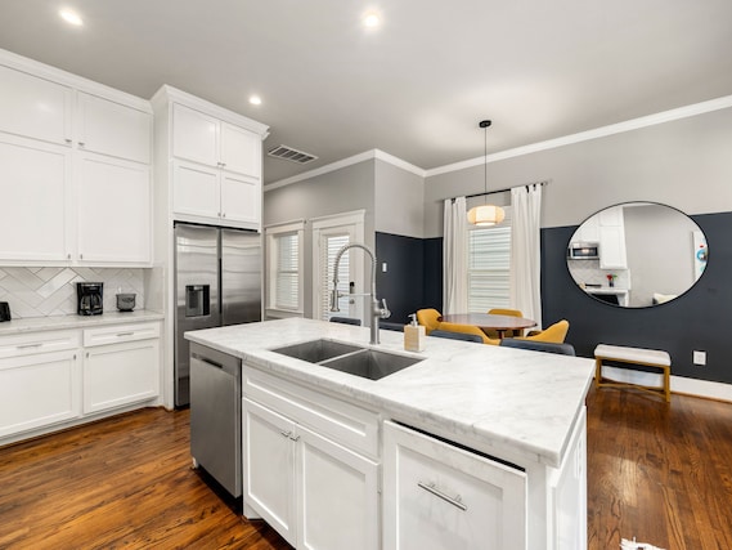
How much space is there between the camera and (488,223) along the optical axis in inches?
162

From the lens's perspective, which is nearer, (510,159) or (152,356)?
(152,356)

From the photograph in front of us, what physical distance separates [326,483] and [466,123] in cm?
391

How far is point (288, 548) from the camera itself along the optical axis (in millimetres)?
1604

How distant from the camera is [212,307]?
341 centimetres

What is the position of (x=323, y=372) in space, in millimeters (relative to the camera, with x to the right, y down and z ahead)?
(-171, 384, 1347)

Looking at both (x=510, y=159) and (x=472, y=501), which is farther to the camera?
(x=510, y=159)

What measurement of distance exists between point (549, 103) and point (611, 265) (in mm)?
1990

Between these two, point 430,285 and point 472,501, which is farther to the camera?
point 430,285

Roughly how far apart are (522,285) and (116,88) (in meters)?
4.99

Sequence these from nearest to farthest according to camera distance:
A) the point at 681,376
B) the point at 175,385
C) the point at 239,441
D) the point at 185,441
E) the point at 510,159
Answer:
the point at 239,441, the point at 185,441, the point at 175,385, the point at 681,376, the point at 510,159

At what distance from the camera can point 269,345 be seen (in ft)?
5.95

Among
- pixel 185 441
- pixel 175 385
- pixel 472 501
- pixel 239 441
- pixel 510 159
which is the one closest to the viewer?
pixel 472 501

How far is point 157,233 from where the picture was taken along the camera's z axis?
3283 mm

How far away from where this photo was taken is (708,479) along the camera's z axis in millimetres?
2238

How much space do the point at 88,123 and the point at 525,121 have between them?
4399 mm

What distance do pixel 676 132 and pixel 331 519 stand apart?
4.88m

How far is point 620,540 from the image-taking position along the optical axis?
1721 millimetres

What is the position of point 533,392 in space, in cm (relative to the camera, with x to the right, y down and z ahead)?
(56, 39, 119)

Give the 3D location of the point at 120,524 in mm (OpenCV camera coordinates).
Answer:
(-1262, 1278, 1704)

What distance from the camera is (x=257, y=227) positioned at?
389cm

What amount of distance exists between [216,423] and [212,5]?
8.55ft

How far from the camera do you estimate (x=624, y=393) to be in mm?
3829
